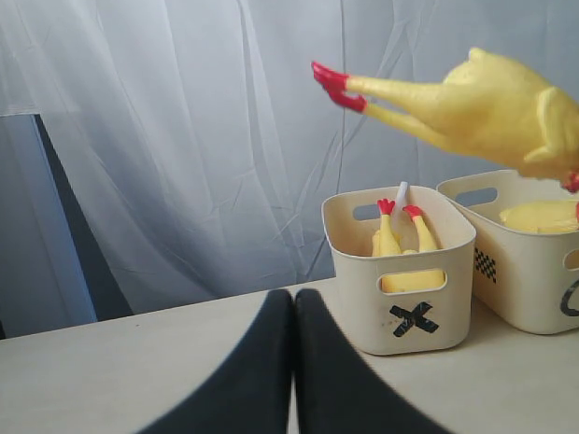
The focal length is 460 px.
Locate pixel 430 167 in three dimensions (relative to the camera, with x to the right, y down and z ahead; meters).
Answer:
(0.277, -0.097, 0.898)

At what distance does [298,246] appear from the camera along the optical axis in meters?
0.937

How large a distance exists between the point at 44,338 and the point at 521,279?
2.261 ft

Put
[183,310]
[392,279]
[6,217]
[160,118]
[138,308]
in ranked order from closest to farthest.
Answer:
[392,279] → [183,310] → [160,118] → [6,217] → [138,308]

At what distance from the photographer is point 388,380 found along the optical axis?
1.794 feet

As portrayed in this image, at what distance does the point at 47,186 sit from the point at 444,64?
2.584 feet

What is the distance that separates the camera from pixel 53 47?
2.575 feet

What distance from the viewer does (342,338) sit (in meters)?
0.092

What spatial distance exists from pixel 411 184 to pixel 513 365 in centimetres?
43.2

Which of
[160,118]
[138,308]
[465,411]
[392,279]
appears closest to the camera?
[465,411]

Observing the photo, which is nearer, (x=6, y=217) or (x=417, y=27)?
(x=417, y=27)

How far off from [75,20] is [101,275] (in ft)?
1.681

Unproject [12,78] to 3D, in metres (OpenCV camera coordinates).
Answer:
(-0.487, -0.243, 0.809)

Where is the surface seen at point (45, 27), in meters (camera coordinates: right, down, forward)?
(-0.412, -0.320, 0.772)

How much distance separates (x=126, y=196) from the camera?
0.910 meters

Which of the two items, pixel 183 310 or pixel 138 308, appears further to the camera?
pixel 138 308

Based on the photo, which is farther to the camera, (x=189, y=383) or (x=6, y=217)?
(x=6, y=217)

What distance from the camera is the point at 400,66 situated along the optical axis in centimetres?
81.5

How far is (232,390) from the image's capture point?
0.073m

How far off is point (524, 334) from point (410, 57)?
49.1 cm

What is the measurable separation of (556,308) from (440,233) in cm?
17.4

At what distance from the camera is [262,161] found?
0.861m

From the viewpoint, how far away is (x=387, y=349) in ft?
1.892
